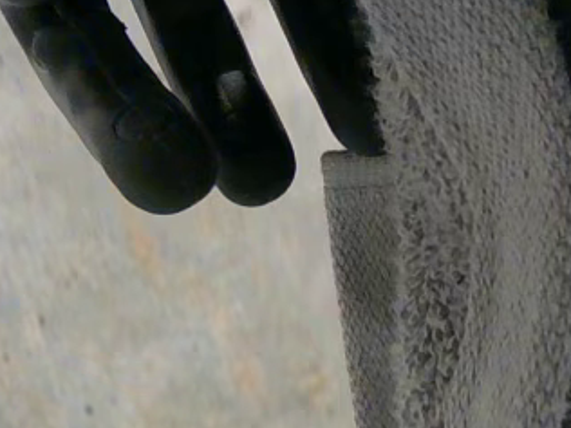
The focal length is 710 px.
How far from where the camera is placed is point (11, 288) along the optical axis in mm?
684

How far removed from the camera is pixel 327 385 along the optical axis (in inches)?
26.02

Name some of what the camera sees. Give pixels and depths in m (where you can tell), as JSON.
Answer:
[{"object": "grey concrete wall", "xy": [152, 427], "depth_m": 0.659}, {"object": "towel", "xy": [476, 318]}]

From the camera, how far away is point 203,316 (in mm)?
675

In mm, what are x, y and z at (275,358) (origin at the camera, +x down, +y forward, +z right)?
(135, 667, -8)

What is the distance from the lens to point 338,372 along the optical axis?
664 mm

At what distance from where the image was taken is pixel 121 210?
0.693 m

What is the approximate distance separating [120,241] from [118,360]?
4.34 inches

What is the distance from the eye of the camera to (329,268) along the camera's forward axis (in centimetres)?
68.3

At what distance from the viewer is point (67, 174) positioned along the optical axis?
0.702 m

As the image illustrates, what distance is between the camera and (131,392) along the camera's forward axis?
0.664m

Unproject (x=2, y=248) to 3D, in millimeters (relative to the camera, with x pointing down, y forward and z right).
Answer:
(32, 690, -260)

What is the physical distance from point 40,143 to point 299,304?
291 mm
